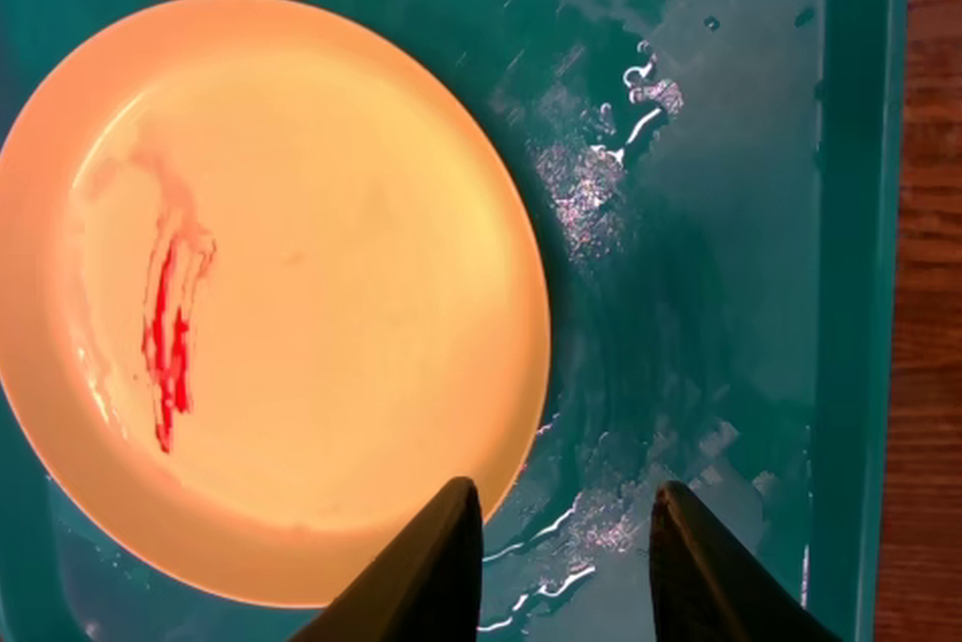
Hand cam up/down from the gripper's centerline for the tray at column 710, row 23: Up
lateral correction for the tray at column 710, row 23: Right
